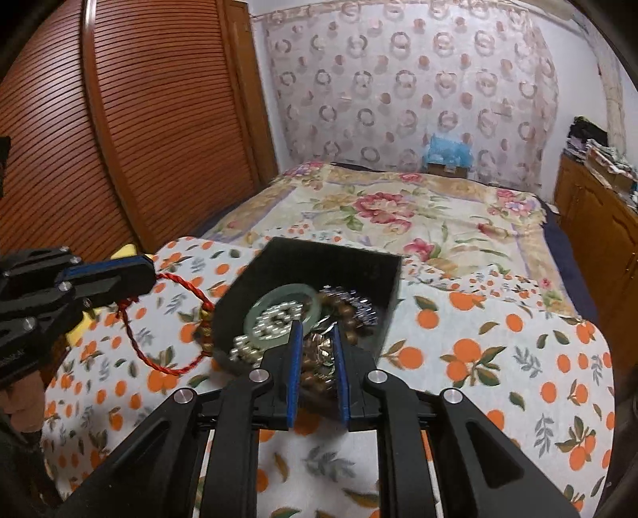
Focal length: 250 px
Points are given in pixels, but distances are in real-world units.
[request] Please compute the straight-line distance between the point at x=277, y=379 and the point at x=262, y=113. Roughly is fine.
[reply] 221 cm
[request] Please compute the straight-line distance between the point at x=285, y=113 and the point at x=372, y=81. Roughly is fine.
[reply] 82 cm
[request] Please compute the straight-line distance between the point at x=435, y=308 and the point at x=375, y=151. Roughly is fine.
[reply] 190 cm
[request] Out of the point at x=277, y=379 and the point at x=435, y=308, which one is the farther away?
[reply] the point at x=435, y=308
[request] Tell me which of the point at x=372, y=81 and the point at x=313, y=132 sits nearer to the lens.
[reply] the point at x=372, y=81
